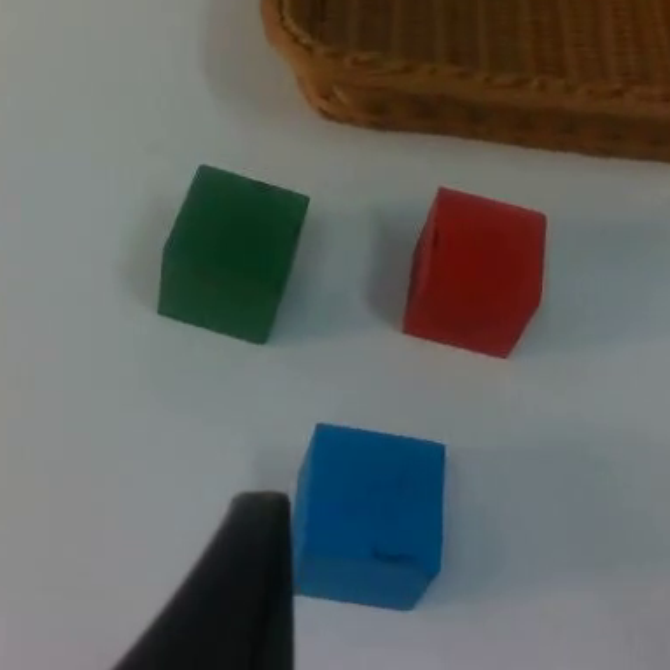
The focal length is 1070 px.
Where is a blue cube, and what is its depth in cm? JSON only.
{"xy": [368, 515], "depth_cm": 37.9}
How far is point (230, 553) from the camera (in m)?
0.099
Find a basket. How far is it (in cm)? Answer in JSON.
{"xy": [333, 67], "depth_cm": 47.9}
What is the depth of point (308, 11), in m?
0.552
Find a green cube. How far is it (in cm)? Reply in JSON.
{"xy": [231, 252], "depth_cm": 43.2}
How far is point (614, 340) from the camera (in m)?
0.499
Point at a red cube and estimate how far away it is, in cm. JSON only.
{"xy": [473, 270], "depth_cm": 44.7}
